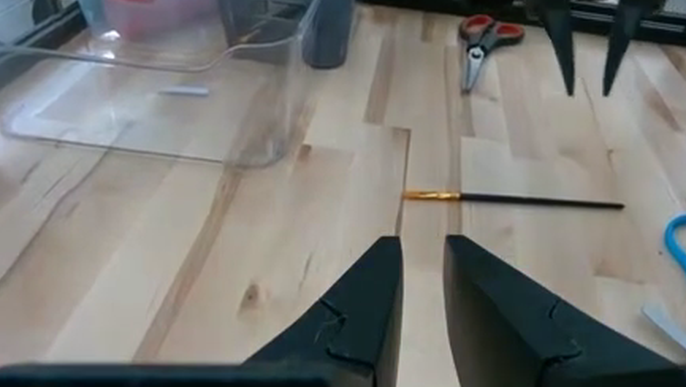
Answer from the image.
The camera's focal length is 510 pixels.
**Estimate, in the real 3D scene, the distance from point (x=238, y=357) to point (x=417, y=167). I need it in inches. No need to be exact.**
8 inches

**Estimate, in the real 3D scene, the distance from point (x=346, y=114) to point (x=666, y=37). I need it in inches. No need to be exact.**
18 inches

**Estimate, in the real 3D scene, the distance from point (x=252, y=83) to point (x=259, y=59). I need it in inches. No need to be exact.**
1 inch

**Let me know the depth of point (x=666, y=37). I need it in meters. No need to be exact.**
0.62 meters

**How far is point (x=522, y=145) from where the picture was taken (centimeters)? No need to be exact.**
44 centimeters

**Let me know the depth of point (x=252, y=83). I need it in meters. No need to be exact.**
0.37 meters

